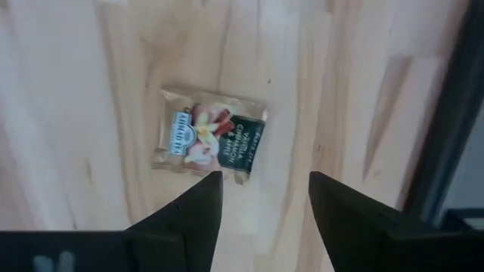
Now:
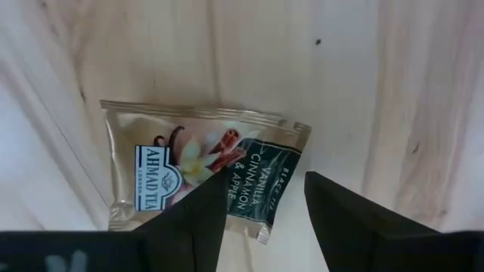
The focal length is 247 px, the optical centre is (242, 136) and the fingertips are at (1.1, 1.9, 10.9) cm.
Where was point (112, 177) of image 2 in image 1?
[157, 127]
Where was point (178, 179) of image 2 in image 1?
[194, 136]
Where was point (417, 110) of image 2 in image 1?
[318, 125]
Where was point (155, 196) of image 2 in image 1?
[180, 144]
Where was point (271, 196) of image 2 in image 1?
[249, 152]
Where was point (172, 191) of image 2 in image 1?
[189, 143]
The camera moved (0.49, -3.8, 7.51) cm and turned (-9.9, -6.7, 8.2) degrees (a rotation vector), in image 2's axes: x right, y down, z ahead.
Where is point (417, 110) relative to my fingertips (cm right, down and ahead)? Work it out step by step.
In image 1: (318, 125)
Lens distortion: small
Corrected for the turn = (318, 125) rotated by (9.9, 6.7, -8.2) degrees = (348, 66)
Parallax in x = 348 - 417 = -69 px
Pixels from centre = 348 - 242 = 106 px
Depth = (focal length * move right - pixels from centre * move ahead) / parallax = (247 * 0.49 - 106 * 7.51) / (-69) = (121.03 - 796.06) / (-69) = -675.03 / (-69) = 9.8 cm
Right of the camera = (x - centre x) * depth / focal length = (417 - 242) * 9.8 / 247 = 6.9 cm
Down from the camera = (y - centre y) * depth / focal length = (110 - 136) * 9.8 / 247 = -1.0 cm
From the fingertips = (right, down, depth) - fingertips = (6.9, -1.0, 9.8) - (1.1, 1.9, 10.9) = (5.8, -2.9, -1.1) cm
Between the fingers? no
